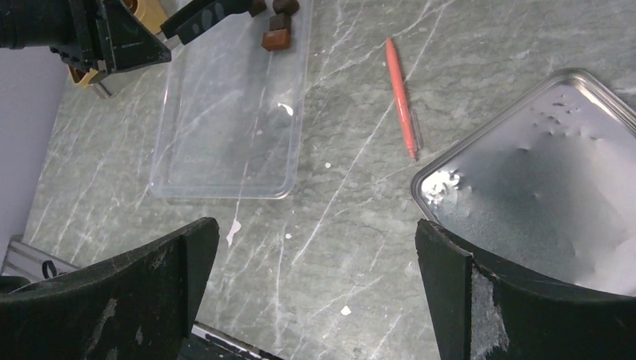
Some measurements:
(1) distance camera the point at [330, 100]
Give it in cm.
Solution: 41.5cm.
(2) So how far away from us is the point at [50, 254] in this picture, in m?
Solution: Roughly 0.627m from the viewpoint.
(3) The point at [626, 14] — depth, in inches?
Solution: It's about 11.5in away.
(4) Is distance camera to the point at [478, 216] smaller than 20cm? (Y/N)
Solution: N.
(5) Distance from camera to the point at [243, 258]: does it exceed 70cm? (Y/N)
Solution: N.
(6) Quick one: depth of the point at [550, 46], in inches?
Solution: Its depth is about 12.4in.
